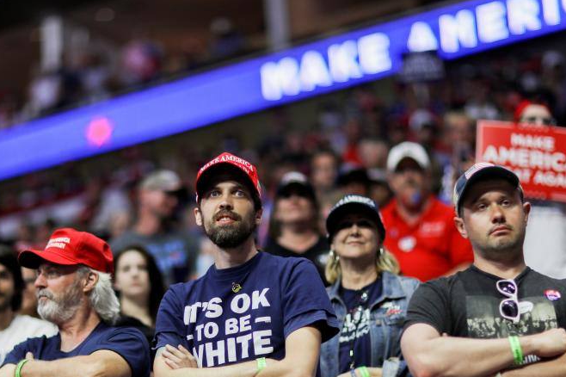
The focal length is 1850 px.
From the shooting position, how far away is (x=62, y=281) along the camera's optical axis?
815 cm

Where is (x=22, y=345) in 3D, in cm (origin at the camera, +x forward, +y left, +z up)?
(808, 114, -69)

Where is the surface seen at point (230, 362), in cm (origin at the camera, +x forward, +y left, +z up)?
(685, 19, -65)

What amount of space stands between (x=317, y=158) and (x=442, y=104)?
5353 mm

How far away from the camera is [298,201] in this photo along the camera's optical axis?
434 inches

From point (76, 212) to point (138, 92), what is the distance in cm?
199

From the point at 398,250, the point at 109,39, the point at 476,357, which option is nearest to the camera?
the point at 476,357

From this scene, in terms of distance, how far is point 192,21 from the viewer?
123 feet

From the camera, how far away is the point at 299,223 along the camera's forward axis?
11.0m

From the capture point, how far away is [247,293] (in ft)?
23.4

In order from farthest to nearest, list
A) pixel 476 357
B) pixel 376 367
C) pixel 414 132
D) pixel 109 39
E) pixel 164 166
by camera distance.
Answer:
pixel 109 39 → pixel 164 166 → pixel 414 132 → pixel 376 367 → pixel 476 357

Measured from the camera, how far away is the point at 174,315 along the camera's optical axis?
23.7ft

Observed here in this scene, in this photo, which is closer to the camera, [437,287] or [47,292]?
[437,287]

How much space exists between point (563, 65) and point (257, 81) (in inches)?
252

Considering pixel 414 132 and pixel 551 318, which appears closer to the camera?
pixel 551 318

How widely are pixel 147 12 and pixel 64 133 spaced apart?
8116mm

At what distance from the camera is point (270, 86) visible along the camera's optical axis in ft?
79.4

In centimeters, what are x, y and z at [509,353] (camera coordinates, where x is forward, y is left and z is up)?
(613, -75, -55)

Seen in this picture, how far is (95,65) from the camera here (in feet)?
101

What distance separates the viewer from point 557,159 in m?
10.4

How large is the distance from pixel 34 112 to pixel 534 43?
12.2m

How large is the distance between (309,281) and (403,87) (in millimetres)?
15087

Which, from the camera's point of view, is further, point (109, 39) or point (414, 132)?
point (109, 39)
